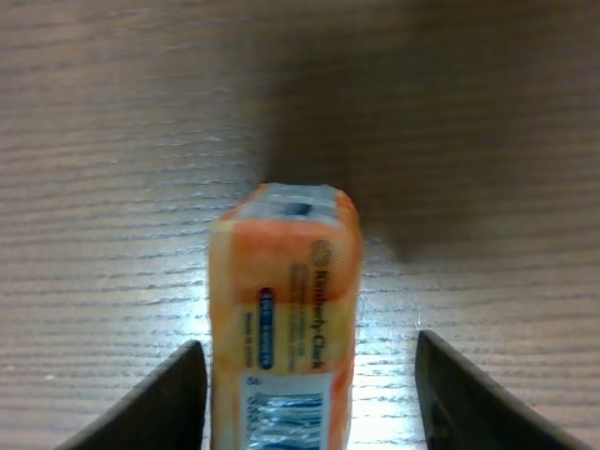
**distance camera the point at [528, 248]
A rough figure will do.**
11 cm

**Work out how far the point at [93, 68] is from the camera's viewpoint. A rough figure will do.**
11 cm

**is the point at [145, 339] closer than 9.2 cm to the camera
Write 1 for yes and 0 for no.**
0

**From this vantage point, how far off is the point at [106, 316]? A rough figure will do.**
13 cm

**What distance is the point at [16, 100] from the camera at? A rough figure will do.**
12 cm

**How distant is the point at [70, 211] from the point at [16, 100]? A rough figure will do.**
3 cm

